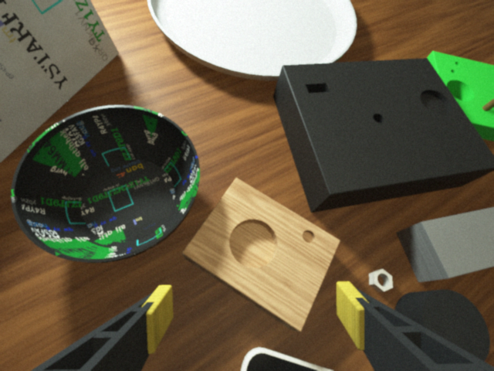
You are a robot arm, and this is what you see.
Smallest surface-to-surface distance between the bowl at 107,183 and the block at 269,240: 1 centimeter
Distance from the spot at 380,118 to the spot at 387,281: 12 centimeters
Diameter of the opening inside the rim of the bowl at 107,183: 10 centimeters
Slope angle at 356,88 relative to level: 0°
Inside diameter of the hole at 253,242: 3 centimeters
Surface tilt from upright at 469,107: 90°
